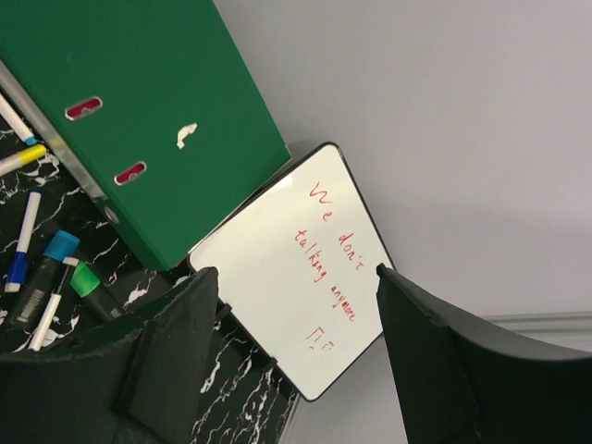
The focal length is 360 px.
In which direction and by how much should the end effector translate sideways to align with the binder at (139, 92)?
left: 18.5 cm
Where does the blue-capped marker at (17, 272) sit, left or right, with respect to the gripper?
left
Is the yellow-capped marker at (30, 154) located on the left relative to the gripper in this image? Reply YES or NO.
YES
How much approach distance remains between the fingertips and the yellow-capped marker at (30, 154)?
23.2 cm
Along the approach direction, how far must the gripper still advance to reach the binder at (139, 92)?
31.1 cm
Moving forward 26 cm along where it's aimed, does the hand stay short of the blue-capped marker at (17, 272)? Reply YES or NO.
NO
